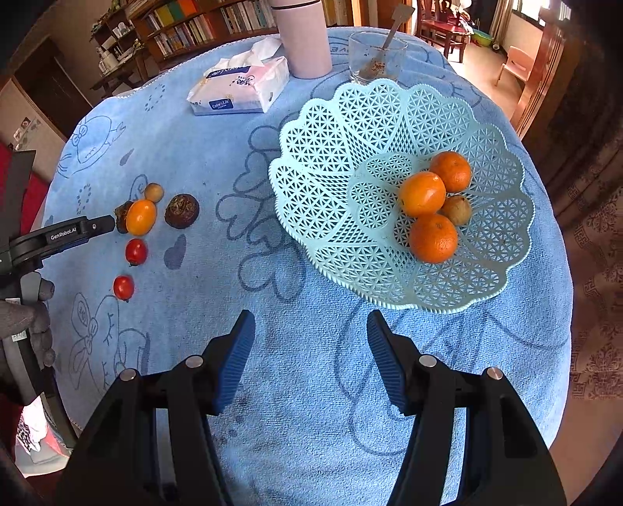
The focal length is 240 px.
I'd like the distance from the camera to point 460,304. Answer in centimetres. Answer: 11.9 centimetres.
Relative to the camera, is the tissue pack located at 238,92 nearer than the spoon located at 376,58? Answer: No.
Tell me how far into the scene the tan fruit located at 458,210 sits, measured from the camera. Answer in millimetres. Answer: 165 millimetres.
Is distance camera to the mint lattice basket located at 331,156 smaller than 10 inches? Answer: Yes.
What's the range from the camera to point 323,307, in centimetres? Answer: 18.5 centimetres.
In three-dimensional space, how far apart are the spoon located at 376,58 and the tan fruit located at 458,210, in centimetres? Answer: 20.2 centimetres.
